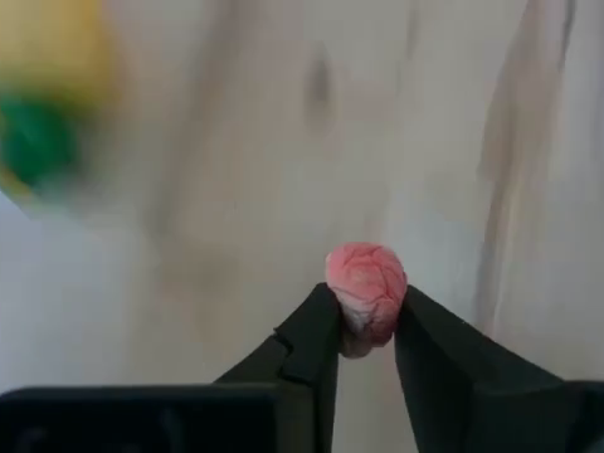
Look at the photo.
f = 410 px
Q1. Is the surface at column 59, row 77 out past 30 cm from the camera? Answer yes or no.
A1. no

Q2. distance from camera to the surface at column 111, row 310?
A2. 14.1 cm

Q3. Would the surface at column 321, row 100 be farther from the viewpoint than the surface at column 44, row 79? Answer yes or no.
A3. yes

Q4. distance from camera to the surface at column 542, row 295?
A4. 12.8 cm

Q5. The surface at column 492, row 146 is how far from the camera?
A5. 13.8 cm

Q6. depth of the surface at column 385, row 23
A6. 15.0 cm

